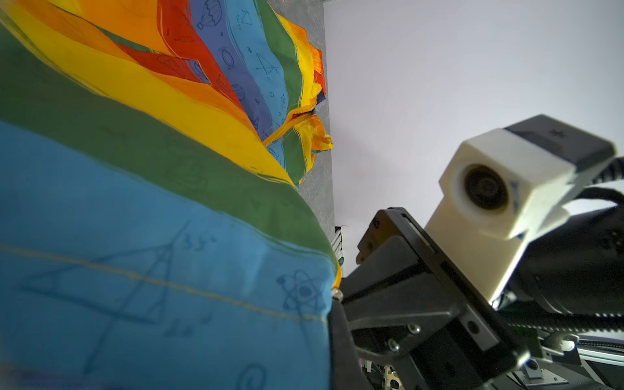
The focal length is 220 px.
In this picture, how far from the camera is the surface at 409,158? Use mm.
705 millimetres
What's the distance from my viewpoint to the surface at 573,83? Use mm.
557 millimetres
Is it the surface at 476,367 or the surface at 346,188 that's farther from the camera?
the surface at 346,188
Next, the distance between the surface at 562,18 and the surface at 375,190. Use mm.
605 millimetres
What's the camera's distance to the surface at 339,220? Use mm.
814 millimetres
